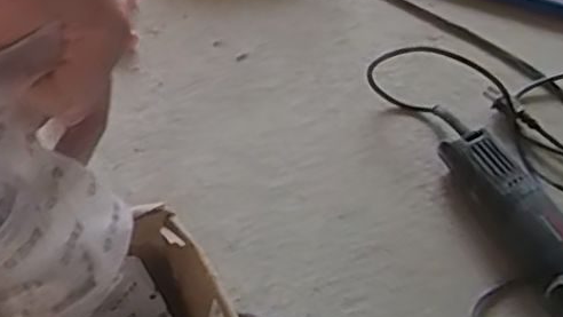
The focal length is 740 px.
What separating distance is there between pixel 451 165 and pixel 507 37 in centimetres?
21.6

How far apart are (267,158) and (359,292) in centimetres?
17.6

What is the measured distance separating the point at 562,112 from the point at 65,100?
2.053 feet

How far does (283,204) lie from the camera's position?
0.76 metres

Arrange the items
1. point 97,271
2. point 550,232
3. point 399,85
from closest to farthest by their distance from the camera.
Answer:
point 97,271 → point 550,232 → point 399,85

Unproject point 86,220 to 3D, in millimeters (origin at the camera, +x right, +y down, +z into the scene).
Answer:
(-98, 31, 372)

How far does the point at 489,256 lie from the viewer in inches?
28.90

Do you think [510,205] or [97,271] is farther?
[510,205]

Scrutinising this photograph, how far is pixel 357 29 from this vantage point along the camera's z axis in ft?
2.92

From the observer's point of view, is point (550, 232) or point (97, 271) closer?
point (97, 271)

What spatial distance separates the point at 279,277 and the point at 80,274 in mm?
366

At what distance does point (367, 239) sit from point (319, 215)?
0.174 feet

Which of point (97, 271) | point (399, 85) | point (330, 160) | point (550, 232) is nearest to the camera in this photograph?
point (97, 271)

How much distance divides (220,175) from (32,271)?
1.399ft

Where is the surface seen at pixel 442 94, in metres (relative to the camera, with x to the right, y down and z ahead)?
(0.182, -0.072, 0.842)

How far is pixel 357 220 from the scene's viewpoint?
0.74m

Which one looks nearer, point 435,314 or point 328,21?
point 435,314

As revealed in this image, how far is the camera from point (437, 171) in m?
0.79

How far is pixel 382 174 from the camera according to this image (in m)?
0.78

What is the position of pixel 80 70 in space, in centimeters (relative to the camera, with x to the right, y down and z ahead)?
(-9.7, -4.3, 35.8)

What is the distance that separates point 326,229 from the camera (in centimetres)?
74.0

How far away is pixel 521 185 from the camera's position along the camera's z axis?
0.72 meters

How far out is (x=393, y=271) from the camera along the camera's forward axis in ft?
2.36
